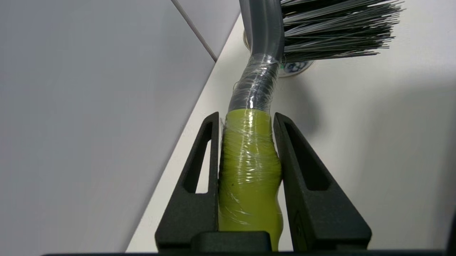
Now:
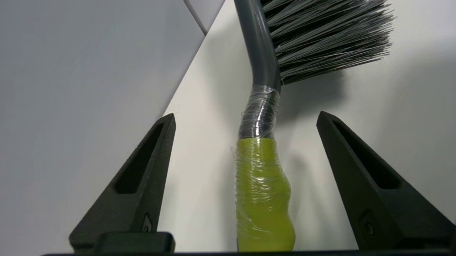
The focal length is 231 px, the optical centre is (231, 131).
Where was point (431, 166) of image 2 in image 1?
[414, 179]
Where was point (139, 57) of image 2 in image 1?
[159, 86]
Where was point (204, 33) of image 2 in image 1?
[214, 60]
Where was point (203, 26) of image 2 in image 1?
[213, 53]
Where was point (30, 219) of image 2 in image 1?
[74, 228]
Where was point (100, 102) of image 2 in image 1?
[128, 127]
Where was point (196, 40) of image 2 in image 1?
[207, 65]
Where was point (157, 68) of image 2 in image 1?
[174, 93]
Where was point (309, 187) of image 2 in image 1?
hidden
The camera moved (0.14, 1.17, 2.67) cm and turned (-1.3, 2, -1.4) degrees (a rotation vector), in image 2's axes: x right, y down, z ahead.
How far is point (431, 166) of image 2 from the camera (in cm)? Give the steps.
Match in image 1: (414, 179)
Lens distortion: small
Without the rotation = (414, 179) rotated by (1.3, -2, 1.4) degrees = (399, 177)
Parallax in x = 399 - 431 = -32 px
Pixels from centre = 399 - 231 = 168 px
Depth = (focal length * move right - pixels from centre * move ahead) / parallax = (231 * 0.14 - 168 * 2.67) / (-32) = (32.34 - 448.56) / (-32) = -416.22 / (-32) = 13.0 cm
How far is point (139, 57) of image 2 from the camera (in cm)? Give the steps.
Match in image 1: (159, 86)
Lens distortion: small
Without the rotation = (159, 86) rotated by (1.3, -2, 1.4) degrees = (151, 78)
Parallax in y = 78 - 57 = 21 px
Pixels from centre = 78 - 131 = -53 px
Depth = (focal length * move down - pixels from centre * move ahead) / parallax = (231 * 1.17 - (-53) * 2.67) / 21 = (270.27 - (-141.51)) / 21 = 411.78 / 21 = 19.6 cm
